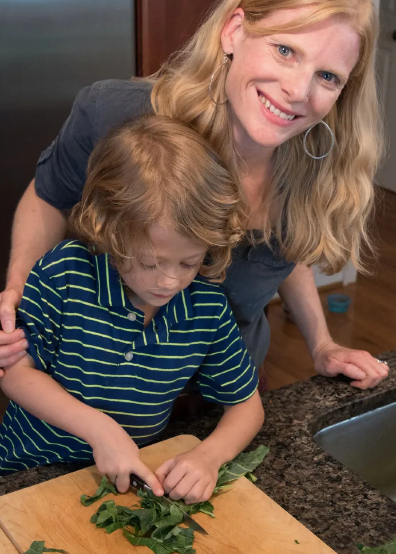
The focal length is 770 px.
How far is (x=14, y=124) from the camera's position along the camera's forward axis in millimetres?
2083

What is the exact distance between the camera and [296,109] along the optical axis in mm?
1104

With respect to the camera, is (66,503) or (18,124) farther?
(18,124)

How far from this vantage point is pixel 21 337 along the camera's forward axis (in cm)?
112

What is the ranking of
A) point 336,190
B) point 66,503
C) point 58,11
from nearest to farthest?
point 66,503 → point 336,190 → point 58,11

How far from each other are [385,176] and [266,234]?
4.17 metres

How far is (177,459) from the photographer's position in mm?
1073

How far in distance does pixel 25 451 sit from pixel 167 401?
24cm

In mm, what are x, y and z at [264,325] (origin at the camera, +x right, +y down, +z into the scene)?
(134, 98, 1564)

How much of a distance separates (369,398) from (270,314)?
246 cm

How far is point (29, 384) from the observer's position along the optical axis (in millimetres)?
1110

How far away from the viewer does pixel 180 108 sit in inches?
47.4

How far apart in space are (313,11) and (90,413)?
0.65 metres

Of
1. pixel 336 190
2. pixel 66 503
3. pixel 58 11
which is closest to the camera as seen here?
pixel 66 503

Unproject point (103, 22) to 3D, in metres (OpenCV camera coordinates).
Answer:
(-0.27, -0.72, 2.14)

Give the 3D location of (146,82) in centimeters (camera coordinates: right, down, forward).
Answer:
(-9, -35, 135)

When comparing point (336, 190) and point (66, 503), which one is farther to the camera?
point (336, 190)

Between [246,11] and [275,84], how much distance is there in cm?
15

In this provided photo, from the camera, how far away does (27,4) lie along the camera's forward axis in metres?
1.98

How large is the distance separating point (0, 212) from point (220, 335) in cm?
116

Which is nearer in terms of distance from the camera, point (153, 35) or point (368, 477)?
point (368, 477)

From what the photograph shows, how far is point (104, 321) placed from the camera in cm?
113

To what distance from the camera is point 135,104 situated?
129 centimetres
